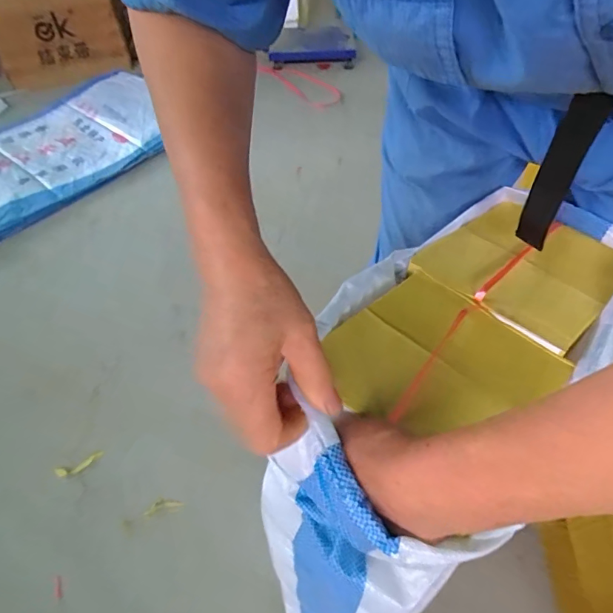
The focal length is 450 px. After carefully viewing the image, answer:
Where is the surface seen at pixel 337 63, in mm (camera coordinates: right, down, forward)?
(144, -1088, 2000)

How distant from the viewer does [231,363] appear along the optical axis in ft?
0.843

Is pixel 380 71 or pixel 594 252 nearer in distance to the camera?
pixel 594 252

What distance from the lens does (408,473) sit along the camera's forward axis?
0.252 m

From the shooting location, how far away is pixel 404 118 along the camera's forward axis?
0.497 meters

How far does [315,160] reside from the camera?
2015 millimetres

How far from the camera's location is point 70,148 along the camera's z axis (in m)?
1.646

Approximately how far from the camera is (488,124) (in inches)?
18.04

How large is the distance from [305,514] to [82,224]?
4.007 ft

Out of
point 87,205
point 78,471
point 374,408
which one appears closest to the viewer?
point 374,408

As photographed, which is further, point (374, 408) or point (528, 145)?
point (528, 145)

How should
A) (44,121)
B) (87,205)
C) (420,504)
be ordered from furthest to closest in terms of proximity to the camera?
1. (44,121)
2. (87,205)
3. (420,504)

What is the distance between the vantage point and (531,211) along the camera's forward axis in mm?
424

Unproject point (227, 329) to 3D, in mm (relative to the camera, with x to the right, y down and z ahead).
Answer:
(-45, 13, 260)

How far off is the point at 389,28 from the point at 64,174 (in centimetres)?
159.4

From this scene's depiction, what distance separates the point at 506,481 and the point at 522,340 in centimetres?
20.7

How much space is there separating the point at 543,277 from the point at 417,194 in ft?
0.534

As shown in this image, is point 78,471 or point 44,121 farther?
point 44,121

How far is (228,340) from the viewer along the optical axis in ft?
0.849

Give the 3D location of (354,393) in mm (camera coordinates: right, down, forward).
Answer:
(35, 62, 319)

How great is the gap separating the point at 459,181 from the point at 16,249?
3.837 ft

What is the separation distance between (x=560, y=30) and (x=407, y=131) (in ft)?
1.079

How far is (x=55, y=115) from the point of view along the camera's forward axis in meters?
1.798
